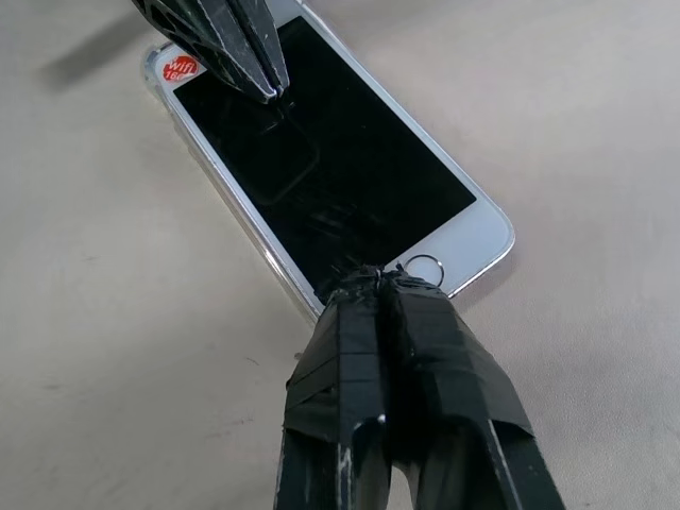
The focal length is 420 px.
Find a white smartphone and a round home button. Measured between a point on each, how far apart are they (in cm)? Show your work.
White smartphone: pixel (334, 181), depth: about 11.4 cm
Round home button: pixel (423, 266), depth: about 10.4 cm
Gap in the image plane: about 3.2 cm
Depth gap = 11.4 - 10.4 = 1.0 cm
Straight-line distance = sqrt(gap in the image plane^2 + depth gap^2) = sqrt(3.2^2 + 1.0^2) = 3.4 cm
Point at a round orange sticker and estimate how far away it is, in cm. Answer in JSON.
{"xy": [183, 66], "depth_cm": 12.8}
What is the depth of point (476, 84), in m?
0.126
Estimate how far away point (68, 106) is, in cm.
13.2
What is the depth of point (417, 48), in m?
0.131
